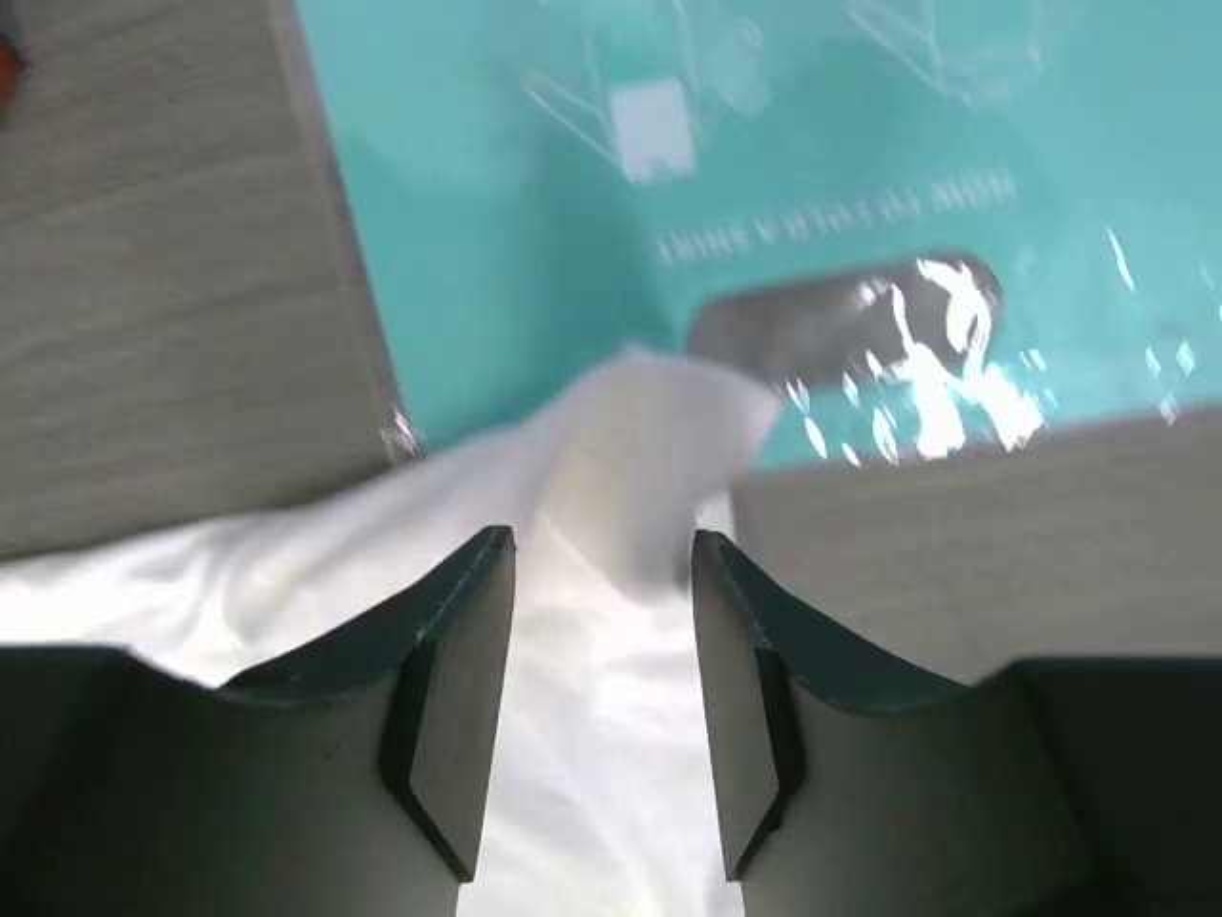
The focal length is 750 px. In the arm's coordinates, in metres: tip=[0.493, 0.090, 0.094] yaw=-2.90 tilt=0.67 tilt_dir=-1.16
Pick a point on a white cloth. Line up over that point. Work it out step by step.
White cloth: at (600, 826)
Where the gripper would land: (630, 480)
Offset right in the image ≈ -0.011 m
Offset up in the image ≈ -0.127 m
Image right, in the arm's axes = (cos(yaw), sin(yaw)) = (cos(-2.90), sin(-2.90)) = (-0.971, -0.239)
Image up, in the arm's axes = (-sin(yaw), cos(yaw)) = (0.239, -0.971)
Move = offset right × image right + offset up × image up = -0.011 × (-0.971, -0.239) + (-0.127) × (0.239, -0.971) = (-0.020, 0.126) m
New position = tip + move = (0.493, 0.090) + (-0.020, 0.126) = (0.473, 0.216) m
Distance to move = √((-0.020)² + 0.126²) = 0.128 m
Lined up already (within 0.02 m)? 0.128 ≥ 0.02, so no
